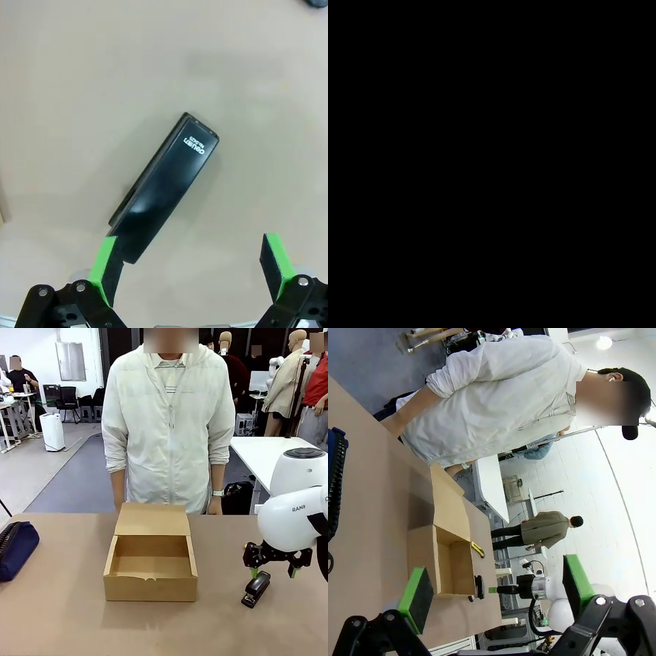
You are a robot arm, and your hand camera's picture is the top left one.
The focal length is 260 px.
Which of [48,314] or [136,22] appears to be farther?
[136,22]

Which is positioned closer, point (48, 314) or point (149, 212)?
point (48, 314)

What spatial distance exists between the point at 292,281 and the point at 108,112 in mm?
178

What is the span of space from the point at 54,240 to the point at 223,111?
20.2 cm

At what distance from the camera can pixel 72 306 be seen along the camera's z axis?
0.09 m

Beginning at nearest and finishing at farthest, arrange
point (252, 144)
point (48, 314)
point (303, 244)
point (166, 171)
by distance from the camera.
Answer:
point (48, 314) < point (166, 171) < point (252, 144) < point (303, 244)

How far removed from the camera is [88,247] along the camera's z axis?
242mm

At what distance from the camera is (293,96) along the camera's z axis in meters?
0.20

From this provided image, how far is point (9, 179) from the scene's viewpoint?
228 mm

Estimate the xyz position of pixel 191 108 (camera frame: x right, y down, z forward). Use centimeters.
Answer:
(2.1, -4.5, 20.7)

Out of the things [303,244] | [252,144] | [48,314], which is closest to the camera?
[48,314]

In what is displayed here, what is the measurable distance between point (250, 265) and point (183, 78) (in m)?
0.19

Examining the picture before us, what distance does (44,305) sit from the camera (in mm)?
83

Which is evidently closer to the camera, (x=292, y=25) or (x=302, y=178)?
(x=292, y=25)

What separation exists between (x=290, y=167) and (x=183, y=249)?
125 millimetres

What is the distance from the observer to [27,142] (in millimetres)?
218

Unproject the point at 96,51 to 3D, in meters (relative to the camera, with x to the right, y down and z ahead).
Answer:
(-0.057, -0.091, 0.198)

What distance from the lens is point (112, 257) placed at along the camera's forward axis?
122 millimetres

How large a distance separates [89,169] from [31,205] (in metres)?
0.07

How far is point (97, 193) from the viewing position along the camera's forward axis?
0.745 feet

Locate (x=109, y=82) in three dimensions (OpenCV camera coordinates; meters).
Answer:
(-0.044, -0.066, 0.204)

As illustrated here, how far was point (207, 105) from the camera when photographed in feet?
0.68

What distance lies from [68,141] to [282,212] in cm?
20.4
